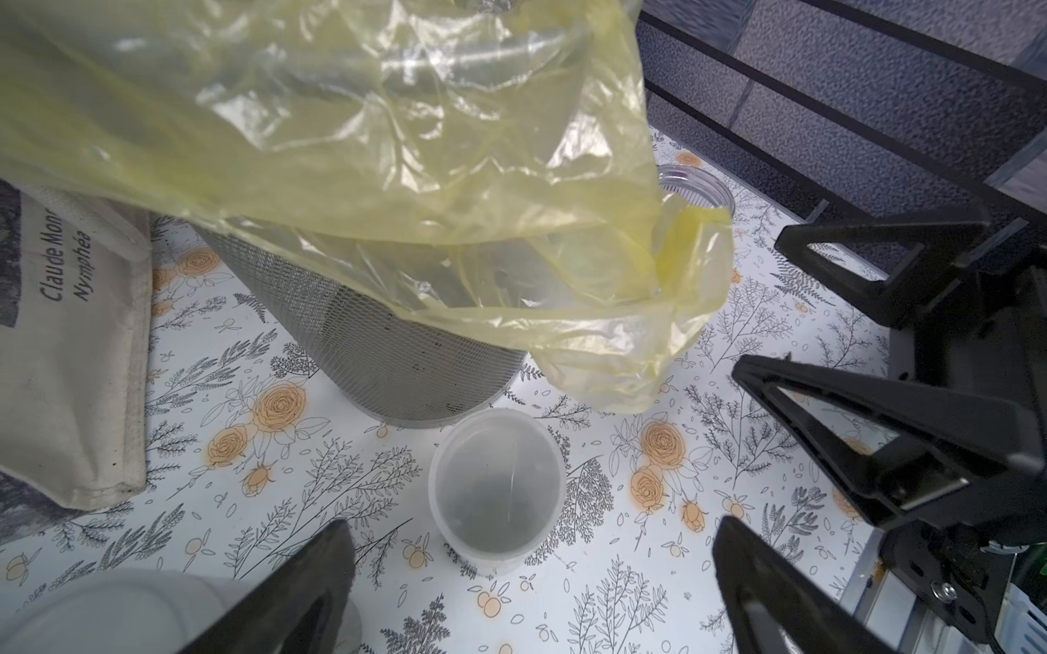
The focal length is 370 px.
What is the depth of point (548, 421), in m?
0.32
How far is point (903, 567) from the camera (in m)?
0.28
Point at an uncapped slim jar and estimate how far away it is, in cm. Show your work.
Position in the image: (497, 486)
Endpoints: (445, 434), (548, 537)
Span in the image = sqrt((548 - 445)^2 + (537 - 434)^2) = 146 px
Physical span ≈ 6.6 cm
Depth = focal length * physical span / span in the image = 370 * 6.6 / 146 = 16.7 cm
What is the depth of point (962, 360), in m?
0.17
